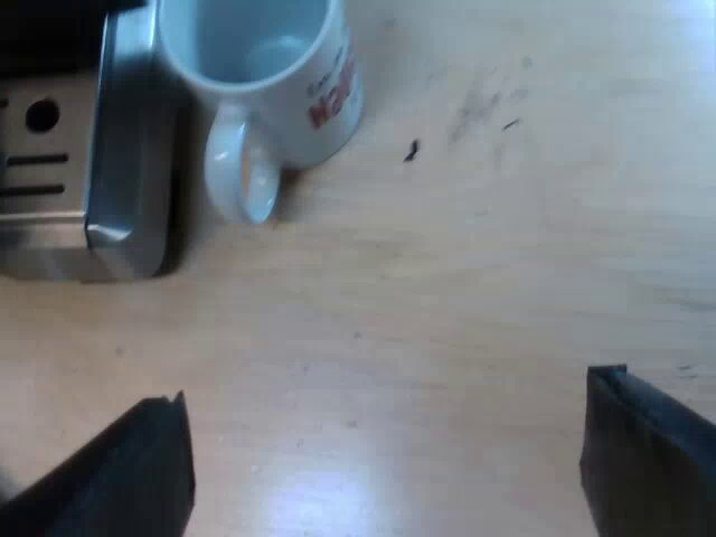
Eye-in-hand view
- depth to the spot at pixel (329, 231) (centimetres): 38.3
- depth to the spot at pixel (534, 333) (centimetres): 36.0
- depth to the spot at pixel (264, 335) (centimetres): 37.6
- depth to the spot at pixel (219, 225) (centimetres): 39.1
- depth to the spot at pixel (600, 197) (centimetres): 37.0
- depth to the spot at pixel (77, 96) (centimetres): 35.1
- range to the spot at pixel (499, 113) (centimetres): 38.6
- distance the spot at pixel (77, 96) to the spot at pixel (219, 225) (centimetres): 9.7
